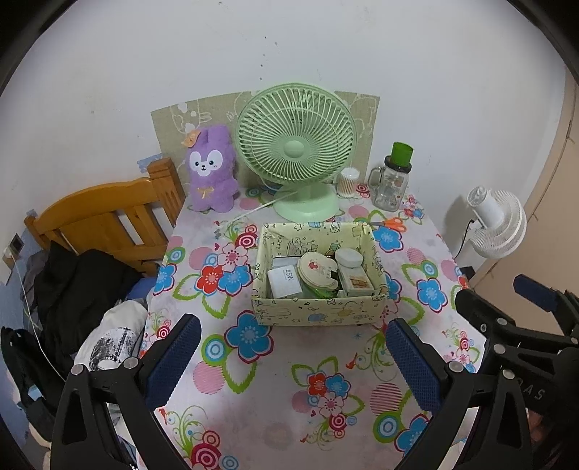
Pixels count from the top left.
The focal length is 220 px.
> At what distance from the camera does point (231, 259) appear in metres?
0.465
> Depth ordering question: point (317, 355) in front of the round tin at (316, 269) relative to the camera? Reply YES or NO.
YES
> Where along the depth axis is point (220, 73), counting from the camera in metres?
0.375
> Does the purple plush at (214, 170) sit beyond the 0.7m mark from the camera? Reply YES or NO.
NO
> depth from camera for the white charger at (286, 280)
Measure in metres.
0.353
